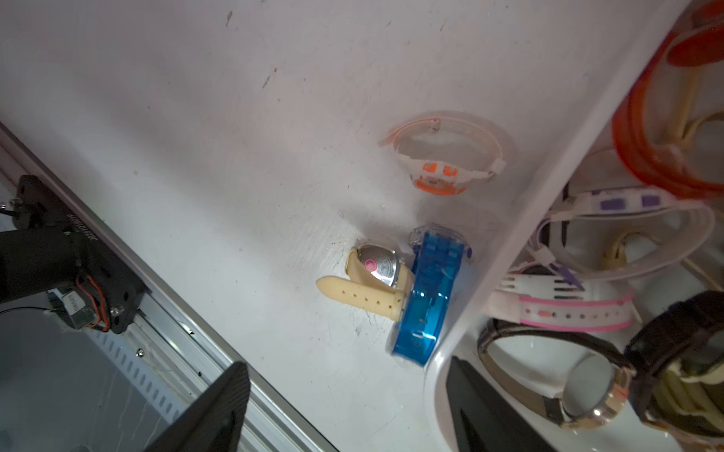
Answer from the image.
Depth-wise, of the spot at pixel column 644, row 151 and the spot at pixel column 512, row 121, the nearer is the spot at pixel column 644, row 151.
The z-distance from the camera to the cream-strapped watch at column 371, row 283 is 15.1 cm.
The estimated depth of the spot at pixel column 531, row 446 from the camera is 6.5 cm.
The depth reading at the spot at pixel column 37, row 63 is 26.9 cm.
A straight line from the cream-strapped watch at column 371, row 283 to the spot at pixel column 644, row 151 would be 14.2 cm long.
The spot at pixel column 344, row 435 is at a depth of 23.7 cm.
